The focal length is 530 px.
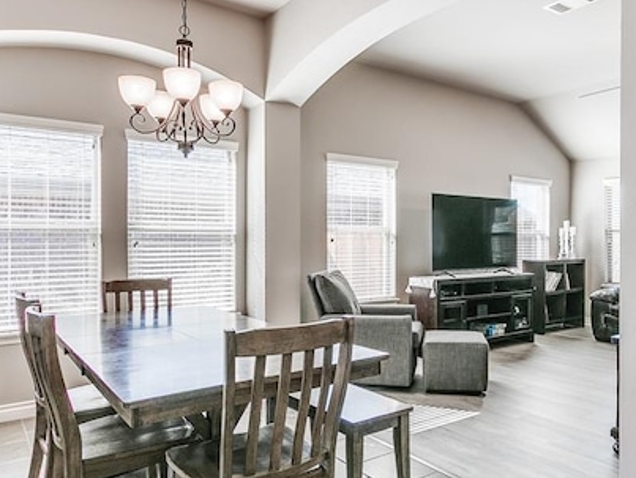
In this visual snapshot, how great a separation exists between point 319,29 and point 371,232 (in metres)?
2.45

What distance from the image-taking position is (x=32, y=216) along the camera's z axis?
161 inches

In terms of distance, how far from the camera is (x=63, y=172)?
4208 millimetres

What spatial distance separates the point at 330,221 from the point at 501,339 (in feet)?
8.25

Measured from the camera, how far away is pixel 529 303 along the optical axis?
629 centimetres

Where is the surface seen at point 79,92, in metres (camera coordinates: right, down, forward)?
(-1.80, -1.13, 4.25)

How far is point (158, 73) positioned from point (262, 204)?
1394mm

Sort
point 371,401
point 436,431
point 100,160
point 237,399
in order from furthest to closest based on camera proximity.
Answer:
point 100,160 > point 436,431 > point 371,401 > point 237,399

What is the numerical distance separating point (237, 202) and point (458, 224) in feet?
8.90

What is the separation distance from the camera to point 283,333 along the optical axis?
5.64 feet

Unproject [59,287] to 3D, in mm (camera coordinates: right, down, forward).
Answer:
(-1910, 361, 4198)

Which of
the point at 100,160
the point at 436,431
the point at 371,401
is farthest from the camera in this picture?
the point at 100,160

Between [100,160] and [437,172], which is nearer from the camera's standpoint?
[100,160]

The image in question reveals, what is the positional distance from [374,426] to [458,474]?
846 mm

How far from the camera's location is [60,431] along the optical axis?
2.08m

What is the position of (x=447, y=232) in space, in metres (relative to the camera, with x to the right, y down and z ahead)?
(1.52, -0.07, 6.12)

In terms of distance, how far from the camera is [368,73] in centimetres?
575

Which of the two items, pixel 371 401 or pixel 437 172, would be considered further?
pixel 437 172

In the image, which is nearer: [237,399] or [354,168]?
[237,399]

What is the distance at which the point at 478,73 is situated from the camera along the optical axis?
5911 millimetres

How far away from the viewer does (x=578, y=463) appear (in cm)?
296

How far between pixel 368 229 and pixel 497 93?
8.80 feet

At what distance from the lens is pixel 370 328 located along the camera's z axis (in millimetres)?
4379
